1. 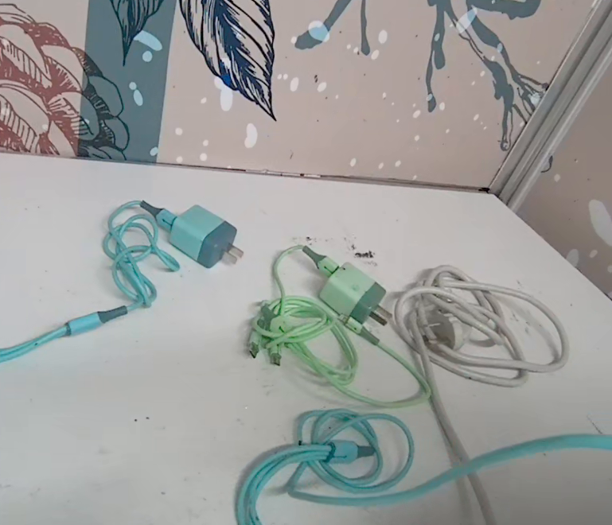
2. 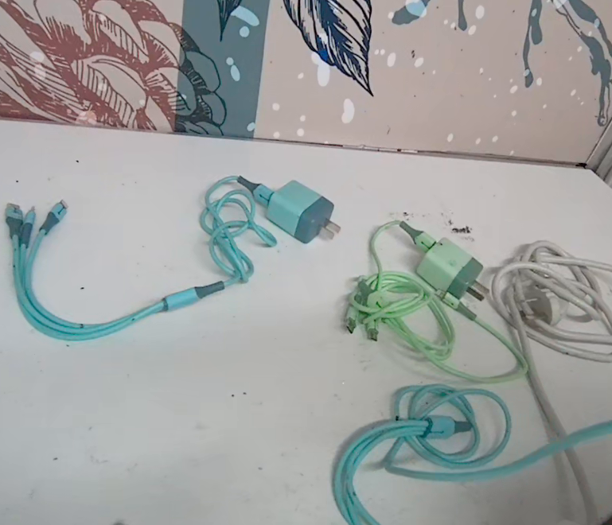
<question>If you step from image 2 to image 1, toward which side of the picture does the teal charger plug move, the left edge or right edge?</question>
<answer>Left edge</answer>
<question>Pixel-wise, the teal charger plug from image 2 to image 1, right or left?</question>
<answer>Left</answer>
